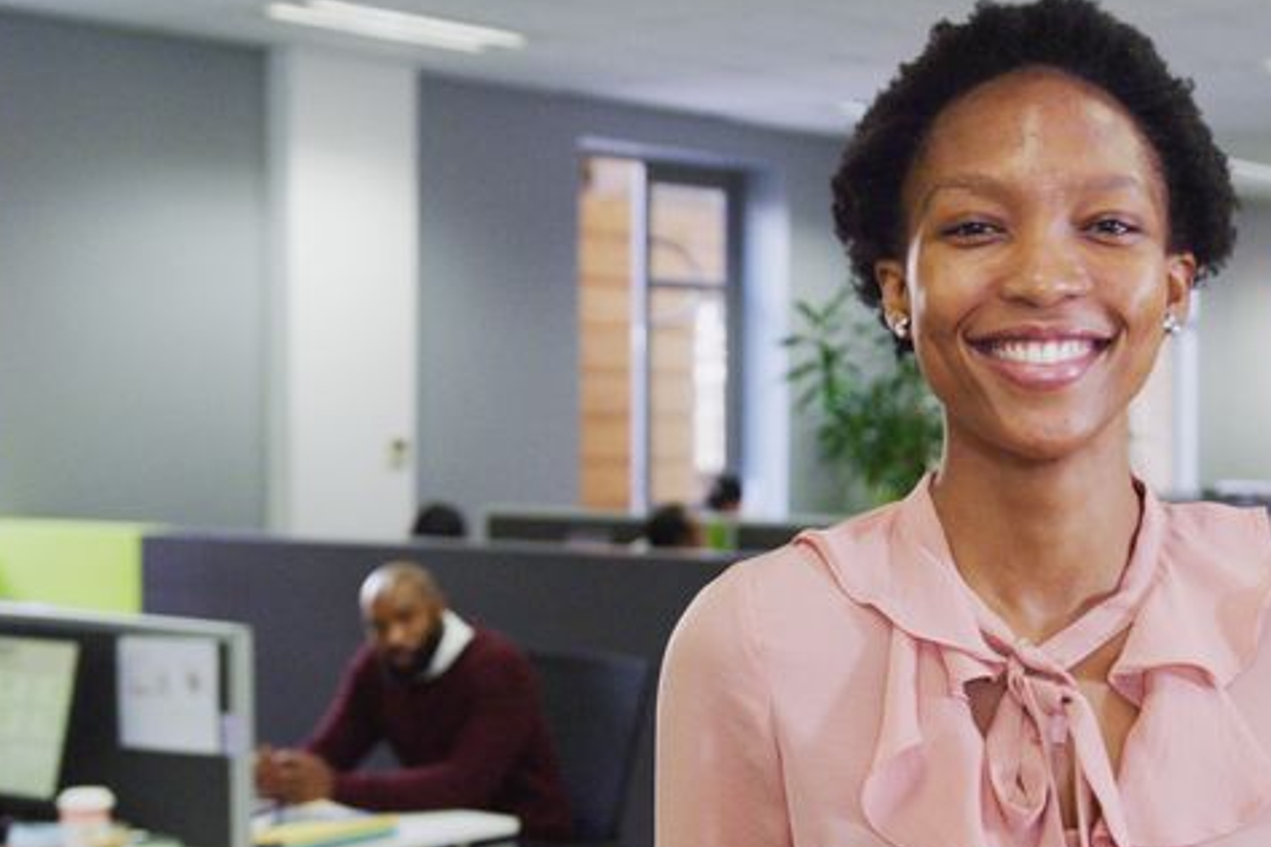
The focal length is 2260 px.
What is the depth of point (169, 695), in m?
3.740
